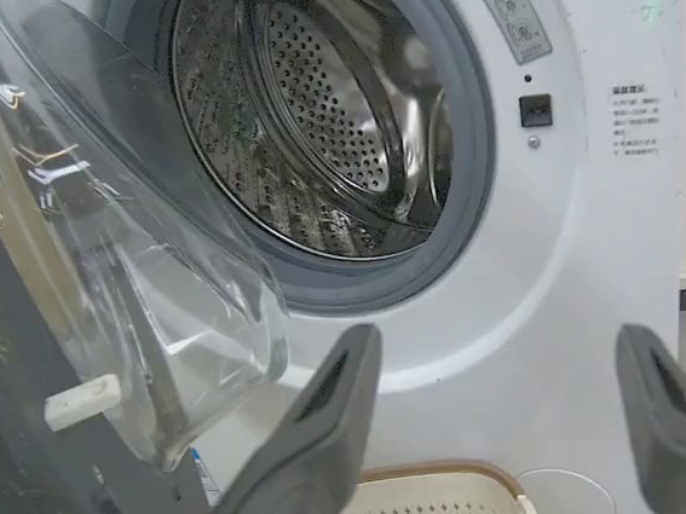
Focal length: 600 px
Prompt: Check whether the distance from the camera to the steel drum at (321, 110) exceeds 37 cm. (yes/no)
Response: Yes.

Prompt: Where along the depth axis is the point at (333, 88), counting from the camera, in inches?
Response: 34.8 in.

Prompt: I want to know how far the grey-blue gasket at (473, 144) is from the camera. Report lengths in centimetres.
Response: 43.4 cm.

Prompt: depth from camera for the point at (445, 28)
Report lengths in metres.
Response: 0.407 m.

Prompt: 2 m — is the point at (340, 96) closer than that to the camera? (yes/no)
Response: Yes.

